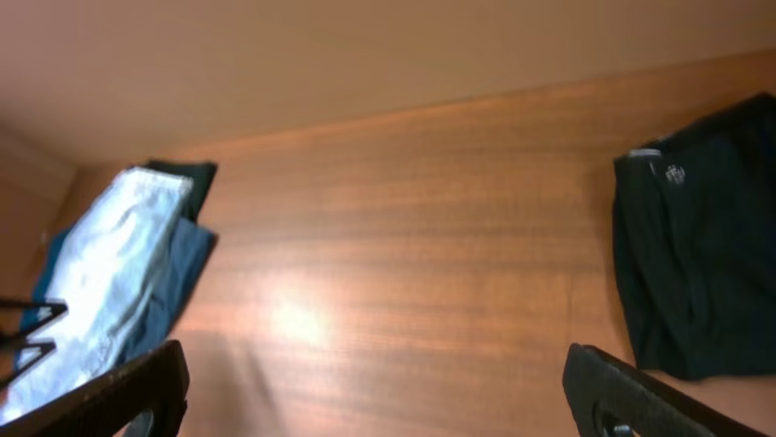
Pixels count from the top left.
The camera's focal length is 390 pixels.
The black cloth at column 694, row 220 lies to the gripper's right.
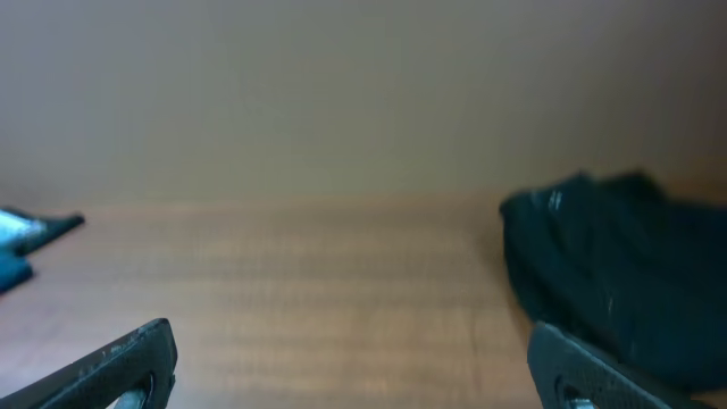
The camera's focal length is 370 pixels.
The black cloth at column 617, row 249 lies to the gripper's right.
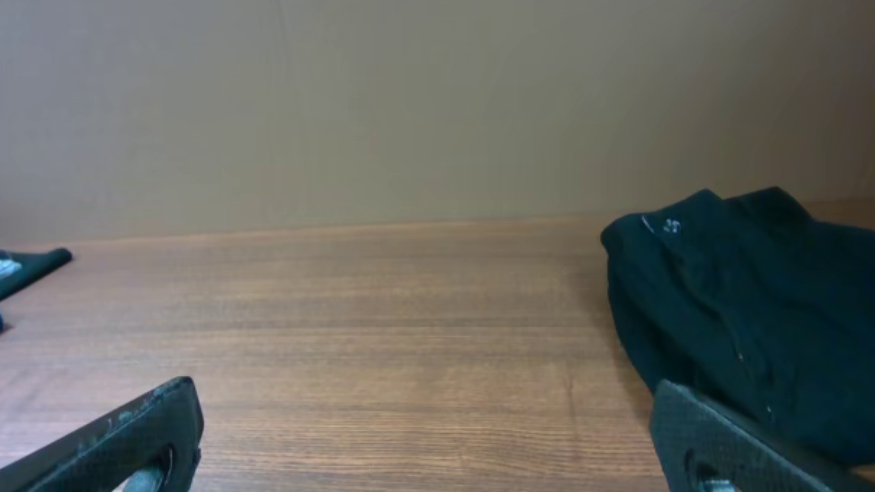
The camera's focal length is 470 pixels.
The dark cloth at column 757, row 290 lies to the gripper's right.
